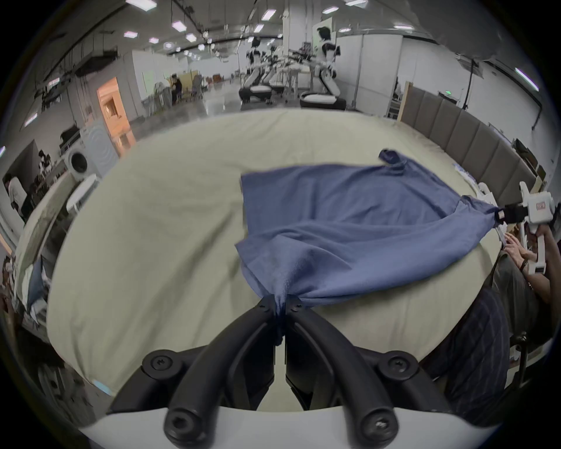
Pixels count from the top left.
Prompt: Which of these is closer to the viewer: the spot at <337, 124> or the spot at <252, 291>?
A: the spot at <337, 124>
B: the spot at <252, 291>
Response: B

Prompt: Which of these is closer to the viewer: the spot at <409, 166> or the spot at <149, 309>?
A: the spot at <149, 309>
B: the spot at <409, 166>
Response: A

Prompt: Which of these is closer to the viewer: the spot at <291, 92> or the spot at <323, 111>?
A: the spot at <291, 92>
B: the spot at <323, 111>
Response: B

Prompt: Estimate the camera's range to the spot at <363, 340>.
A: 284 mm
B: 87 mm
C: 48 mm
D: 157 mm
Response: D

